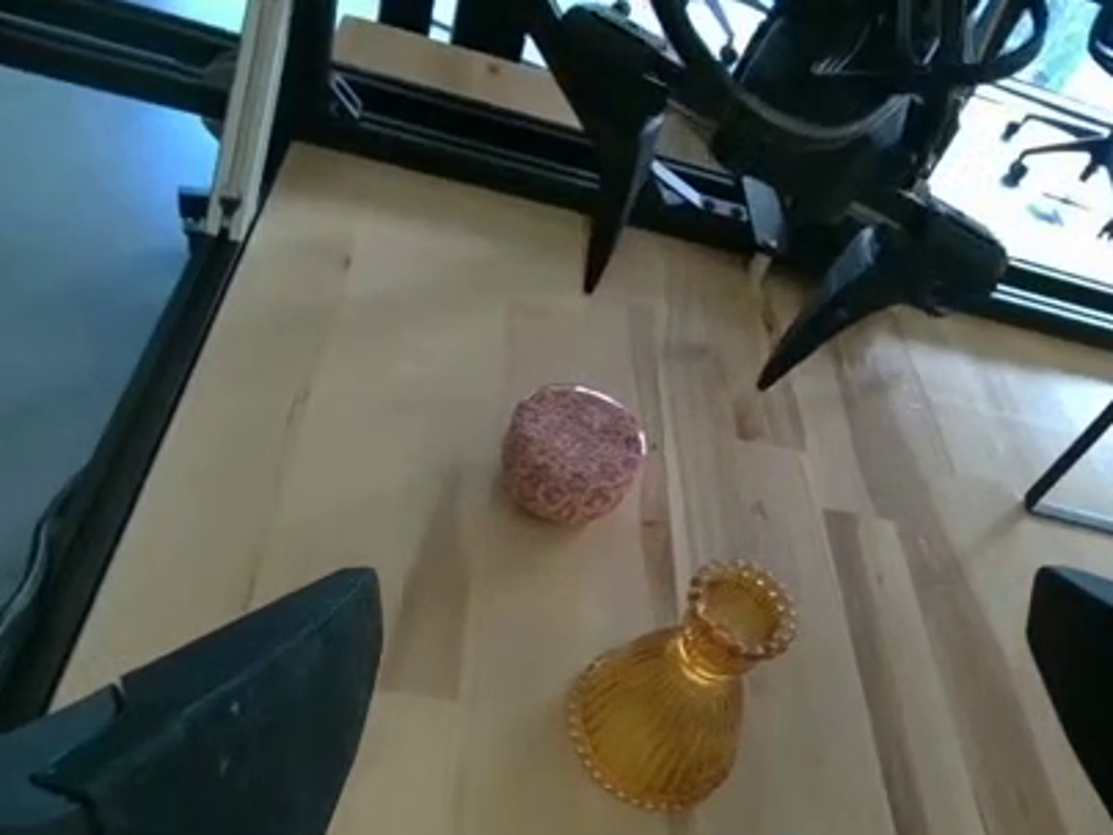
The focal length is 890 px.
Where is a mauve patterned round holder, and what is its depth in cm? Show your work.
Pixel: (577, 442)
Opposite edges: (550, 520), (593, 389)
Span in the image = √((593 - 550)² + (520 - 389)²) = 138 px
True span ≈ 6.4 cm
Depth = focal length × true span / span in the image = 890 × 6.4 / 138 = 41.3 cm
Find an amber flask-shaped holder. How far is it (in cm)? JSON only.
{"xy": [657, 704], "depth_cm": 33.0}
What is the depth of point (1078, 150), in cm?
335.0
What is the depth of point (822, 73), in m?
0.301
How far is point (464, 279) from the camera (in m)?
0.512
